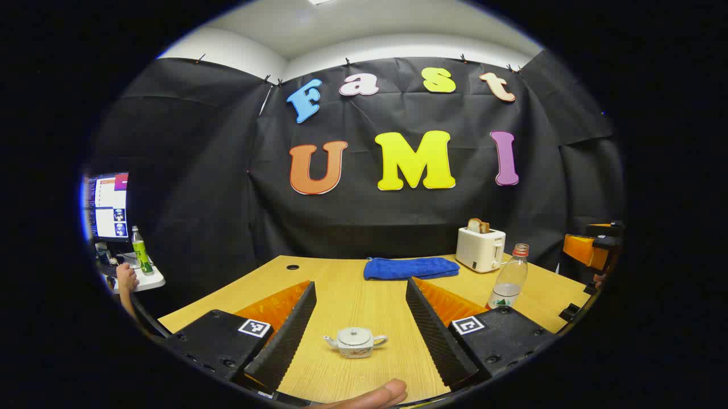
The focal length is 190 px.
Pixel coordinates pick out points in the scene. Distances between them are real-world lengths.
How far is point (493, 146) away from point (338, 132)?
777 mm

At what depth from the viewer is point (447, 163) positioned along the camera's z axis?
70.6cm

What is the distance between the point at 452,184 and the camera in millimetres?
700

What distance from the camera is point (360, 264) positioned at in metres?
0.722

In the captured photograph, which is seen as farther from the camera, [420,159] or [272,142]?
[272,142]

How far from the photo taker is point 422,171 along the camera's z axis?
73.2 centimetres

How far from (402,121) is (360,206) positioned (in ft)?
1.676

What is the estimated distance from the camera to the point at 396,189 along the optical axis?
75.3 cm

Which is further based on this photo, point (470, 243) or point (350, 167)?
point (350, 167)

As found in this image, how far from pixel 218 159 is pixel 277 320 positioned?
3.220 feet

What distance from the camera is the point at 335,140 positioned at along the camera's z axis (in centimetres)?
83.5

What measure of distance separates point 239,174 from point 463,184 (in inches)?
43.74

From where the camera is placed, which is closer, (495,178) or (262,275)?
(262,275)

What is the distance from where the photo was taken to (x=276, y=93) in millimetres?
949

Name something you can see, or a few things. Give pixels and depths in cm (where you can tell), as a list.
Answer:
- wooden table (364, 295): 46.3 cm
- green bottle (140, 250)
- monitor (108, 205)

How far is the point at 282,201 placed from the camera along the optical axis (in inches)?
32.43

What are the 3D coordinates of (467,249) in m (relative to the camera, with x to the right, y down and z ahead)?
(0.395, 0.172, 0.579)

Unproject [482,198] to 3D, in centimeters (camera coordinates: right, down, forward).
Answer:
(52.9, -5.2, 66.9)
